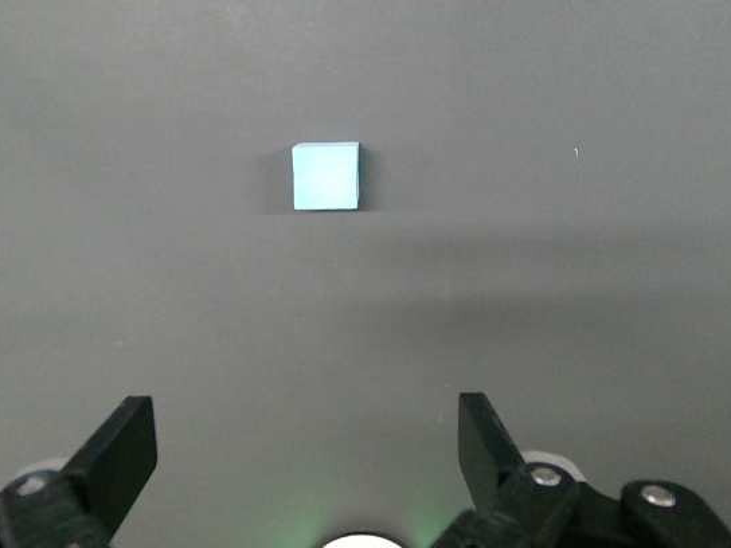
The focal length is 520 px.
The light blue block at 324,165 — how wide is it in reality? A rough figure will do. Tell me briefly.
Around 61 mm, I'd say.
